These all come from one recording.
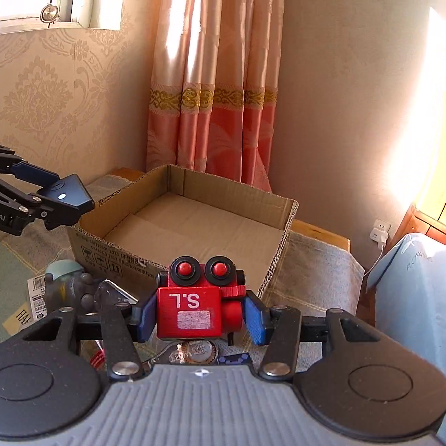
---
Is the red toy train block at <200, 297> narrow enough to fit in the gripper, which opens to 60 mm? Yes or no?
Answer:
Yes
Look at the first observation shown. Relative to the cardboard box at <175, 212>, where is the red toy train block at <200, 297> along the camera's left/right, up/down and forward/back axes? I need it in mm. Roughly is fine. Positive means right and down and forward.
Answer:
(+46, +69, -331)
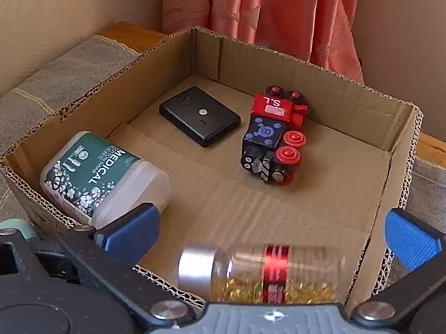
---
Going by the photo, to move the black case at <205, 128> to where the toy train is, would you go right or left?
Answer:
right
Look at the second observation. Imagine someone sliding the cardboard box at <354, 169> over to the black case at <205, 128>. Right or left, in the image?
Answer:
left
